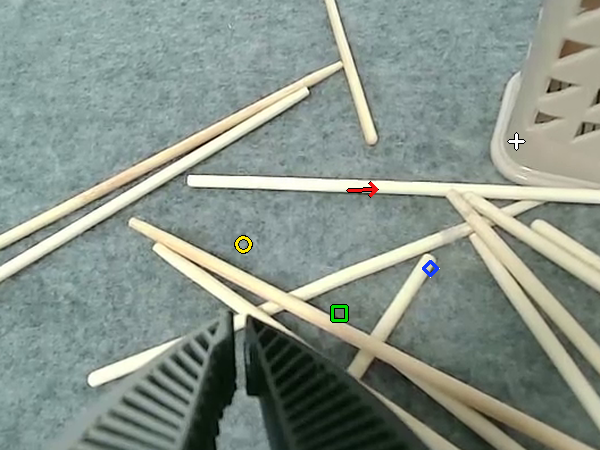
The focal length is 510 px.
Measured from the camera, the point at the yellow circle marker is 20.1 cm away.
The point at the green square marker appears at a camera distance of 18.3 cm.
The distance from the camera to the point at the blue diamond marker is 18.5 cm.
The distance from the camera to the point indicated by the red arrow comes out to 20.5 cm.
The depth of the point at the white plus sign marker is 19.3 cm.
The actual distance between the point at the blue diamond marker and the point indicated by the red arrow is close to 3.9 cm.
